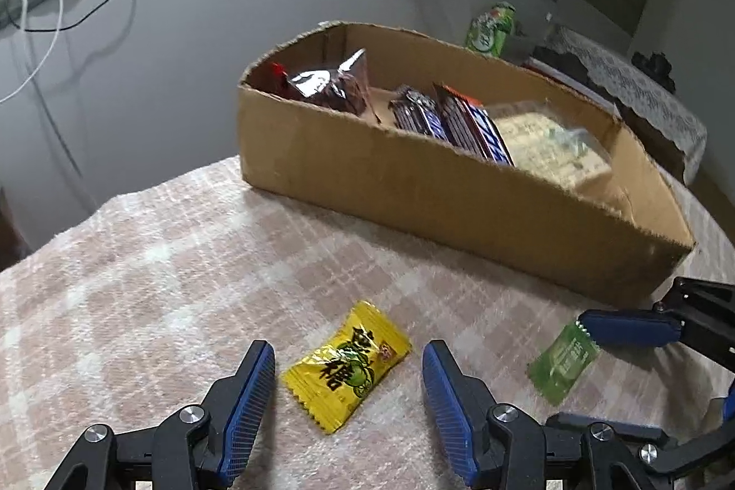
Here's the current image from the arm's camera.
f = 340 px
Operator: After releasing the yellow packet seen at (338, 372), which way in the camera image should the wrist move to get to the small green packet seen at (573, 350), right or left?
Robot: Right
Operator: If the yellow packet seen at (338, 372) were pushed straight away from the small green packet seen at (573, 350), which way would it move from the camera's view, right or left?
Robot: Left
